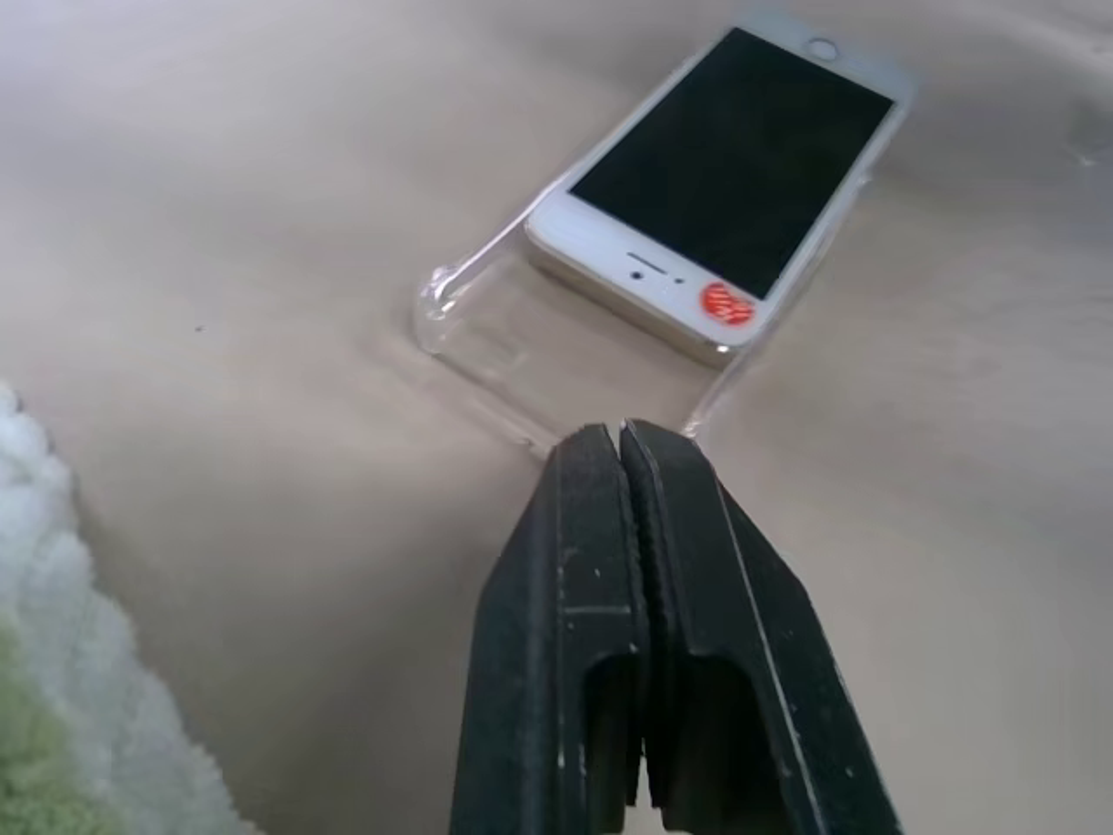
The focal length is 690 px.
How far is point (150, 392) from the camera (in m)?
0.11
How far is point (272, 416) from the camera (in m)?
0.11
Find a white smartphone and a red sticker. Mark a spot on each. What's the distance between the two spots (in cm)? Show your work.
White smartphone: at (698, 213), depth ≈ 14.6 cm
Red sticker: at (724, 305), depth ≈ 13.2 cm
Gap across the image ≈ 2.2 cm
Depth gap = 14.6 - 13.2 = 1.4 cm
Straight-line distance = sqrt(gap across the image^2 + depth gap^2) = sqrt(2.2^2 + 1.4^2) = 2.6 cm
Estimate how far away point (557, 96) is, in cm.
16.9
